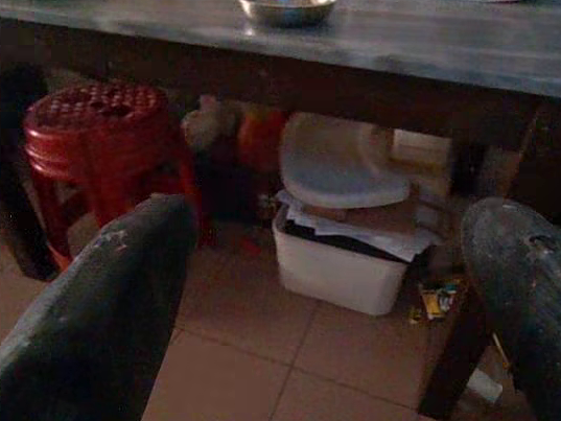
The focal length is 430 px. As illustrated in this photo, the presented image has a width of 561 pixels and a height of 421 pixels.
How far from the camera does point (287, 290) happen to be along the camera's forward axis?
1.005 metres

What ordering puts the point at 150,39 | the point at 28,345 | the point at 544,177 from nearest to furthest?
the point at 28,345 → the point at 544,177 → the point at 150,39

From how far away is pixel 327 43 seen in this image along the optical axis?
44.6cm

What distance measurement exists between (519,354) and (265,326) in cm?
89.4

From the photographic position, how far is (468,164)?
1060 mm

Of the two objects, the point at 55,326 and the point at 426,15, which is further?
the point at 426,15

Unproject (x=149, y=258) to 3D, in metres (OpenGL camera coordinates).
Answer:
(-0.022, -0.008, -0.075)

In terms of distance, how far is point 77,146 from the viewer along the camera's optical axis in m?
0.766

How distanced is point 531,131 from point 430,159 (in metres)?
0.572

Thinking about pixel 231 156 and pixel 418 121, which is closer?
pixel 418 121

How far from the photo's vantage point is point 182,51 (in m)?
0.509

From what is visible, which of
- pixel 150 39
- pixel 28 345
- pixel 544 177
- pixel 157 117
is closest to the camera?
pixel 28 345

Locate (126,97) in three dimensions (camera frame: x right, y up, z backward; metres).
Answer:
(-0.311, 0.231, -0.875)

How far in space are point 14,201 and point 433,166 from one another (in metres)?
0.923

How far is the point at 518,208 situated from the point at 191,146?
105.5cm

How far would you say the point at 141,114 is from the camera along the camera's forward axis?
0.822 meters

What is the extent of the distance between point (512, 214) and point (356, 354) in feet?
2.822

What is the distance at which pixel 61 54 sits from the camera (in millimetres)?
589

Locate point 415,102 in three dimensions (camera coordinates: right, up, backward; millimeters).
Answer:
(146, 117, -447)

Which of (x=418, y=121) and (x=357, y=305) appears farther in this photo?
(x=357, y=305)

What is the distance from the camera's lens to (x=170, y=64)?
53.0cm

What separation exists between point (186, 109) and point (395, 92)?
804 millimetres

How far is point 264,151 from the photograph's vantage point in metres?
1.084
